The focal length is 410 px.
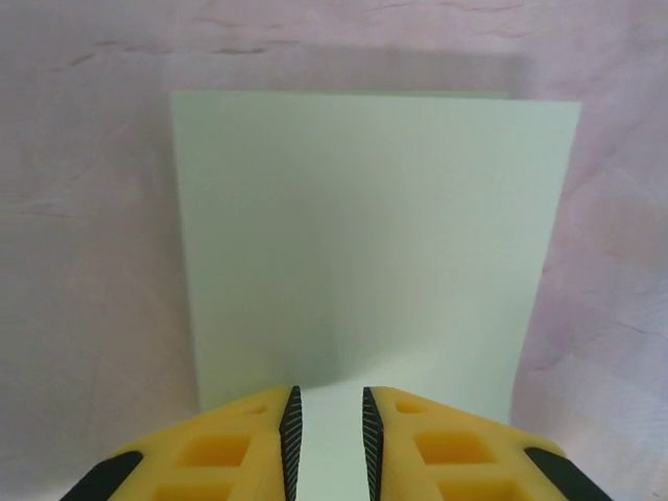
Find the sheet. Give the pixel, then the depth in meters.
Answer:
(365, 240), 0.104 meters

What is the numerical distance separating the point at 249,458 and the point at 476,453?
0.121 feet

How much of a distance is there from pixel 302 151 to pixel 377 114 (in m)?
0.020

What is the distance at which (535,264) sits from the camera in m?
0.144

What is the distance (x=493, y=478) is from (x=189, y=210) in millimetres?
67

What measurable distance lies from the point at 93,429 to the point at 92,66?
0.068 meters

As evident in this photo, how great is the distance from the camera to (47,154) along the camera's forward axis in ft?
0.212

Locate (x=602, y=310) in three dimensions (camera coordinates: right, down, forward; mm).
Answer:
(124, 27, 184)

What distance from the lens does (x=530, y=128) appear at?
120 millimetres

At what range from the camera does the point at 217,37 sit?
0.236ft

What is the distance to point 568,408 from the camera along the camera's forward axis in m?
0.197

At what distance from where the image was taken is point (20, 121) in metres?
0.062

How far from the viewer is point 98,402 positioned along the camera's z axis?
0.081 m

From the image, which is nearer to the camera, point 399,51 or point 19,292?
point 19,292

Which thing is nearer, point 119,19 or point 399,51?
point 119,19

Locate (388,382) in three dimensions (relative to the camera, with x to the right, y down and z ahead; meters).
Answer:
(0.019, 0.040, 0.125)

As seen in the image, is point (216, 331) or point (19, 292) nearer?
point (19, 292)

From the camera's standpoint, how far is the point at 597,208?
0.508 ft
